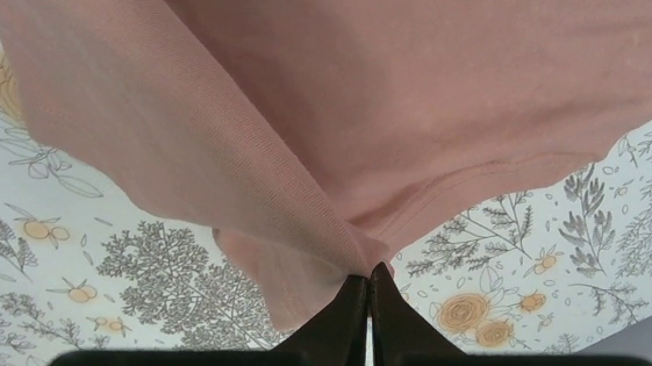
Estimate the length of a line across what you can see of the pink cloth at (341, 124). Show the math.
Real size ≈ 31.2 cm
Opposite edges: (29, 124), (638, 124)
Size in pixels = 638 - 29 = 609 px
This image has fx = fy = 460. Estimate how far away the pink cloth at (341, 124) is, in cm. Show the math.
Distance = focal length · real size / size in pixels = 460 · 31.2 / 609 = 23.6 cm
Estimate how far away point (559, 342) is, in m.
0.374
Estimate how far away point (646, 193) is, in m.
0.304
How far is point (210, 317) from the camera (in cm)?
29.0
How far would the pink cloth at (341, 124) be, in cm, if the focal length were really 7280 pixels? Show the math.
Distance = focal length · real size / size in pixels = 7280 · 31.2 / 609 = 373.0 cm
